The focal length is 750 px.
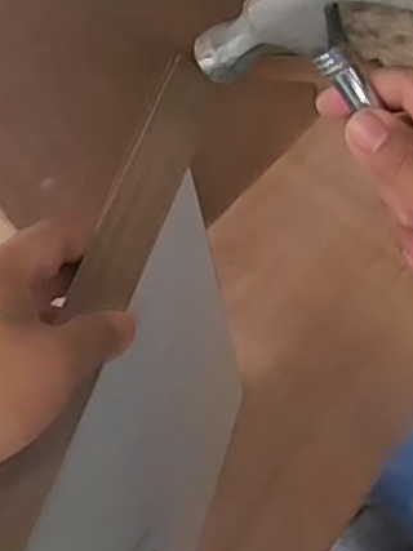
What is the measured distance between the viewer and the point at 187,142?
40.6 cm

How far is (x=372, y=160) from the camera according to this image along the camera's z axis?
0.31m

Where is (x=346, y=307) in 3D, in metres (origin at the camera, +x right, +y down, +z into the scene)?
(0.155, 0.035, 0.816)

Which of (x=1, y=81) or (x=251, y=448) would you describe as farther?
(x=251, y=448)

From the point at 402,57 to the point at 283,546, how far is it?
2.046ft

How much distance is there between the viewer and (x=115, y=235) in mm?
372

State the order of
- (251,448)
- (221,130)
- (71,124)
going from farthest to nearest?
(221,130) > (251,448) > (71,124)

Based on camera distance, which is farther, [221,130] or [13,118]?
[221,130]

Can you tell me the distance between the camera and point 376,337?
80.2cm

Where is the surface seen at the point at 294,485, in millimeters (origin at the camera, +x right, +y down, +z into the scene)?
(93, 218, 778)

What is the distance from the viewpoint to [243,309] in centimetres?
85.3

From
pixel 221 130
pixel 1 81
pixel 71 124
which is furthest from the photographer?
pixel 221 130

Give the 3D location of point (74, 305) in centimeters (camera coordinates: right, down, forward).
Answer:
(-6.1, 1.4, 35.8)

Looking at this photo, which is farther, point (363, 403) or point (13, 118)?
point (363, 403)

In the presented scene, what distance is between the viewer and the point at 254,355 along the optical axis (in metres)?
0.82

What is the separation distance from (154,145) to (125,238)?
5.3 centimetres

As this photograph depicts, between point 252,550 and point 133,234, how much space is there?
48.2 cm

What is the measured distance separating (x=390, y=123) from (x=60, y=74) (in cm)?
43.3

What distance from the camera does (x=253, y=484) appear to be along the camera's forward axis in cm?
77.8

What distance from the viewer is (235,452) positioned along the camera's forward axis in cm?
79.1

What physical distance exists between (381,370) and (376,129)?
0.53 metres

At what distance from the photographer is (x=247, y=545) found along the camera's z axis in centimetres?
75.2

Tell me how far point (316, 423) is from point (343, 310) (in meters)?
0.13
